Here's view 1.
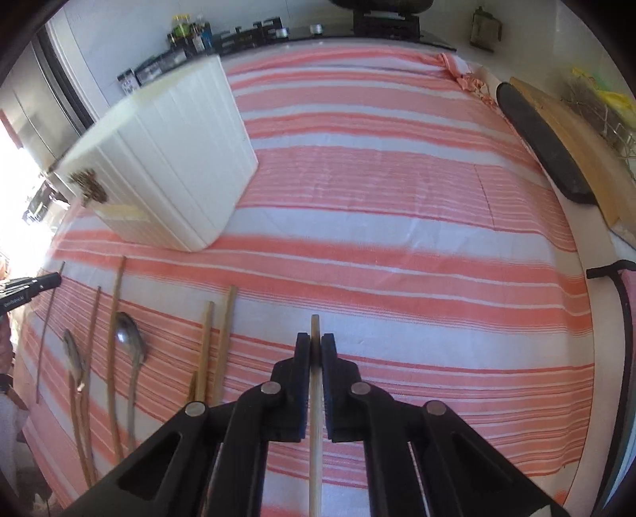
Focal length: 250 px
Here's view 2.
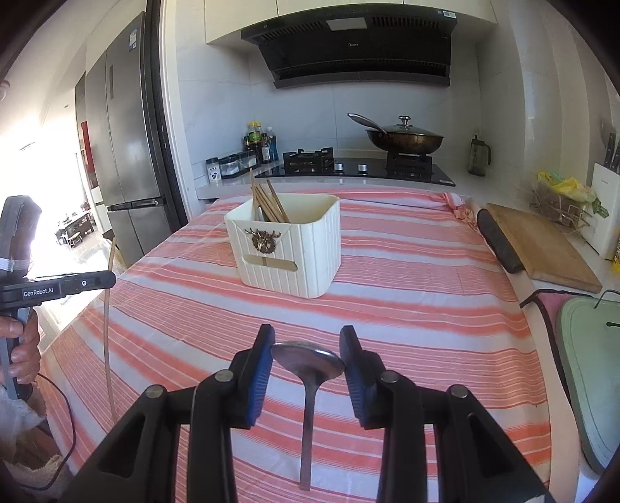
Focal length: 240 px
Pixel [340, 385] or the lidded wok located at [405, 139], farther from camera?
Looking at pixel [340, 385] and the lidded wok located at [405, 139], the one further back is the lidded wok located at [405, 139].
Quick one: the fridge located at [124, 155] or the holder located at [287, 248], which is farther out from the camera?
Between the holder located at [287, 248] and the fridge located at [124, 155], the object deeper in the scene is the fridge.
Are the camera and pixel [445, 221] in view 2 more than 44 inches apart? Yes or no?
no
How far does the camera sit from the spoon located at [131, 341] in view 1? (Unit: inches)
From where the picture was taken, the spoon located at [131, 341] in view 1 is about 5.7 inches away.
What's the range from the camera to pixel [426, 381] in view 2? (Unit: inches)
The camera is separated from pixel [426, 381] in view 2 by 8.8 inches.
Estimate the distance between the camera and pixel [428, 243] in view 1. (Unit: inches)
Pixel [428, 243] in view 1 sits 6.3 inches from the camera.
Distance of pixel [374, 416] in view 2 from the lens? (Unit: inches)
The estimated depth of pixel [374, 416] in view 2 from the camera is 2.5 inches.
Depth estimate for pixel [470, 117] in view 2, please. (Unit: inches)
The depth of pixel [470, 117] in view 2 is 31.5 inches.
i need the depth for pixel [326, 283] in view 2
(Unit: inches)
The picture puts pixel [326, 283] in view 2 at a depth of 14.5 inches.
